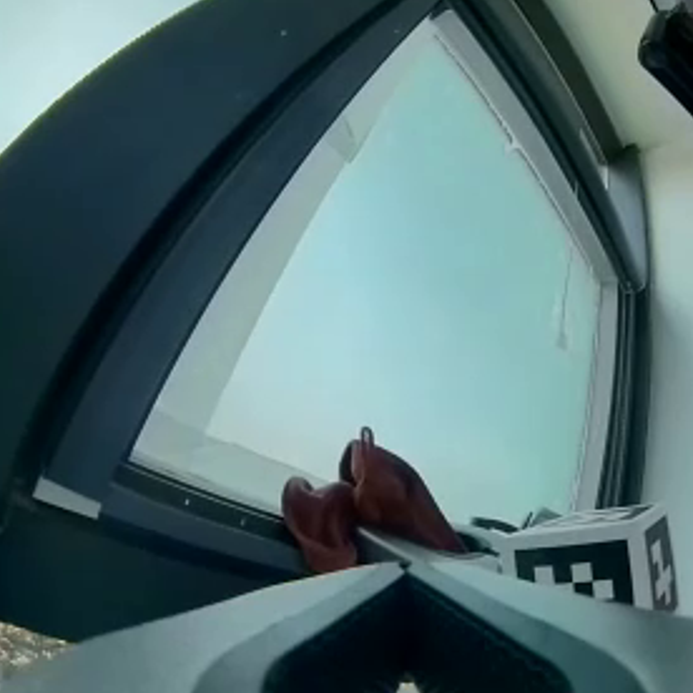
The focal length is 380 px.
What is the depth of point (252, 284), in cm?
30.3
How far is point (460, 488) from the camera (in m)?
0.47
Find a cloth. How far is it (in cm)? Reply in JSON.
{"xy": [380, 493], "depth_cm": 25.5}
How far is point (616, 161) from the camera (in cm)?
115.5
